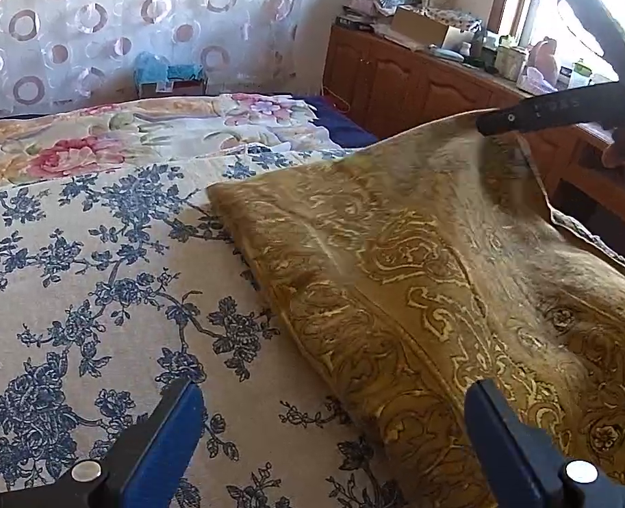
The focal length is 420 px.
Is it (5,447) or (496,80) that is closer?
(5,447)

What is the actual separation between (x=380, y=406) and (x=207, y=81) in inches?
81.24

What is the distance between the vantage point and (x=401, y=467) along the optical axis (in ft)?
0.491

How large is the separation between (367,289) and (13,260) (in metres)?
0.224

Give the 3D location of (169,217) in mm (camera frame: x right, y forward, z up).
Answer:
(-102, 289, 27)

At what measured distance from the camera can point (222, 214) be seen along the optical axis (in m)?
0.289

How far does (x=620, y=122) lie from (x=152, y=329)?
30.6cm

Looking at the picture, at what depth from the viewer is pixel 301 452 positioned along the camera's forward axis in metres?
0.165

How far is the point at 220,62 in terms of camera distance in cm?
190.3

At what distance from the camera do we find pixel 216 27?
1.795 m

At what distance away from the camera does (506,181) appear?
292 millimetres

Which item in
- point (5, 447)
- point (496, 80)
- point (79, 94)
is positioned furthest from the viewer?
point (79, 94)

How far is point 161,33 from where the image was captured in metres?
1.698

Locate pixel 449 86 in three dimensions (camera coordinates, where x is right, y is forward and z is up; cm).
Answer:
(53.6, 153.3, 67.5)

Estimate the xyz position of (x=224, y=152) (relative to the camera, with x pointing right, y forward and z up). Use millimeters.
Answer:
(-223, 1040, 259)

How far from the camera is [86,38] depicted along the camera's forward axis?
1526mm

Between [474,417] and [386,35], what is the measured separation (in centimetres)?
199.9

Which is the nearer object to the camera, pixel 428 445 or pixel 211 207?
pixel 428 445

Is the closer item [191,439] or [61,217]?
[191,439]

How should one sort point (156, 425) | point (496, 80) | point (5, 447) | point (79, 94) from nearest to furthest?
point (156, 425)
point (5, 447)
point (496, 80)
point (79, 94)

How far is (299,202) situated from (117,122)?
1.052 metres

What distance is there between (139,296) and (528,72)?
165.4cm

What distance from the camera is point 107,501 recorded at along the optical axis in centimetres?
6.4
